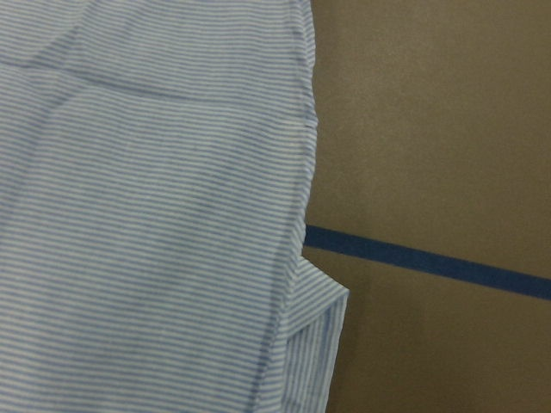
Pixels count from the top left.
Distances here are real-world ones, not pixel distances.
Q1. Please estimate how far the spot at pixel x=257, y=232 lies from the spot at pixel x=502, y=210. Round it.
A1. Approx. 12 cm

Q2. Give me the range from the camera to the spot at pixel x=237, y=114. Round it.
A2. Approx. 18 cm

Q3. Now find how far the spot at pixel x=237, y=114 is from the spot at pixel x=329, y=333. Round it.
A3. Approx. 10 cm

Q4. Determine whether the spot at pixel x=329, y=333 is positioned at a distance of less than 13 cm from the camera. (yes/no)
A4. No

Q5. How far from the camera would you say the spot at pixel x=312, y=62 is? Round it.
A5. Approx. 20 cm

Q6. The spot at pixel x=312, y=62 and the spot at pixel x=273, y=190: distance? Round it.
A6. Approx. 7 cm

